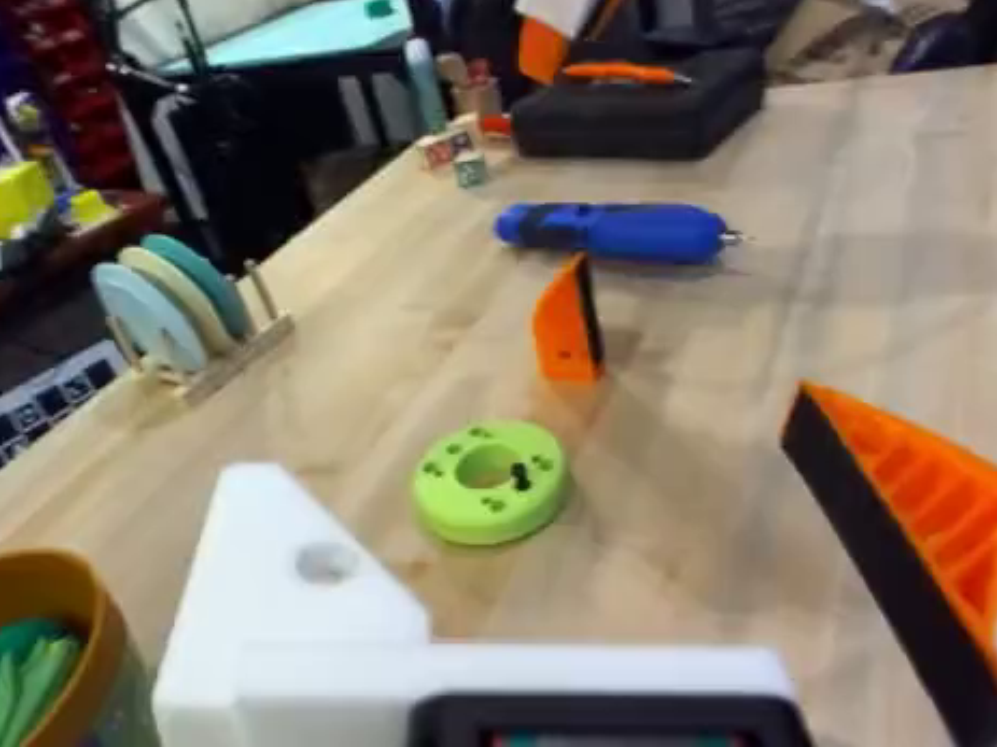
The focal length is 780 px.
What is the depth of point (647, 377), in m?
0.507
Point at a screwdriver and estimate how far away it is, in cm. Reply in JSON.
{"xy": [679, 233], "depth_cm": 58.6}
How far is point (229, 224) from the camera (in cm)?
297.4
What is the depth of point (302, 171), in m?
2.859
